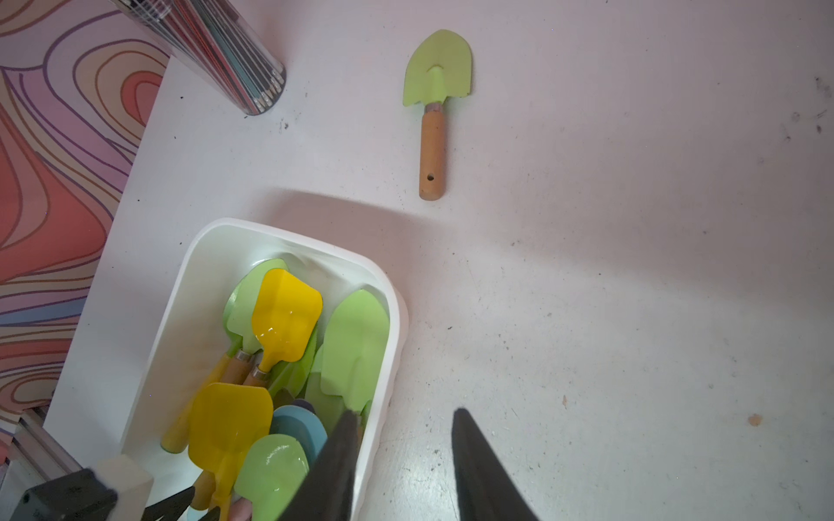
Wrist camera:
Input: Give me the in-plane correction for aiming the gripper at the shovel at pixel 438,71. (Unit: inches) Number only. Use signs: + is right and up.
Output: +1.3, +4.6
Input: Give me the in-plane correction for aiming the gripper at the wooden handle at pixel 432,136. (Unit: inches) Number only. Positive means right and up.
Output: +1.0, +2.4
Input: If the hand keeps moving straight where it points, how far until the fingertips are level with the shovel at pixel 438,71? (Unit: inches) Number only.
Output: 11.3
